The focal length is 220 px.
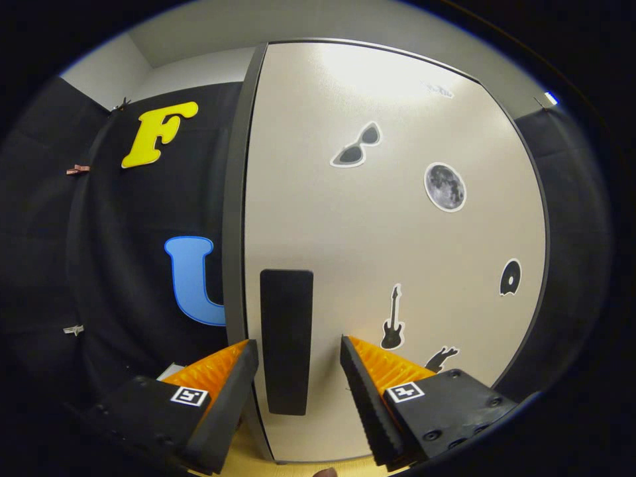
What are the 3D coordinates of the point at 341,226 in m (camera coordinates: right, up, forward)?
(0.017, 0.010, 0.156)

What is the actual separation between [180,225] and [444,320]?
2.160ft

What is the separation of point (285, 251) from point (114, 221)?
73.8cm

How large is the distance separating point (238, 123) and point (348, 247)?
14.6cm

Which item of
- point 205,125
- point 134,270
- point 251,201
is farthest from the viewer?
point 205,125

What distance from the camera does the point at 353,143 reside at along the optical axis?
0.16 meters

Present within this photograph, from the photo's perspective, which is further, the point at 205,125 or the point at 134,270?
the point at 205,125

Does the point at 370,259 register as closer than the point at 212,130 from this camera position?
Yes

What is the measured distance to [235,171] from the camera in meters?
0.14

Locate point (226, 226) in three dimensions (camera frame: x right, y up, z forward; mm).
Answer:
(-64, 10, 144)

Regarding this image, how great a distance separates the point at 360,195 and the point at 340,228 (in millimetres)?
33

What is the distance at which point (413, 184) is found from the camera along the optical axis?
0.16 metres

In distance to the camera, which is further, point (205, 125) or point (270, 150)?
point (205, 125)

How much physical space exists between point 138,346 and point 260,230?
0.80m

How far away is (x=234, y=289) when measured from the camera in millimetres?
142

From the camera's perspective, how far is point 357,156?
15.9cm

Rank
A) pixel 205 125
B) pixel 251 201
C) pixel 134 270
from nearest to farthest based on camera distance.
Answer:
pixel 251 201, pixel 134 270, pixel 205 125

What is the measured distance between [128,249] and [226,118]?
0.60m

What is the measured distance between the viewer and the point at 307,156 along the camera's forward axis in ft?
0.51

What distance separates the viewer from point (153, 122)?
0.53 meters

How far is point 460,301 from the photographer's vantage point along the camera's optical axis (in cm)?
16.4

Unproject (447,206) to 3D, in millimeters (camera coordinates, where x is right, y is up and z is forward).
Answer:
(114, 33, 165)

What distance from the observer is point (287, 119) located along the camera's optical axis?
6.03 inches
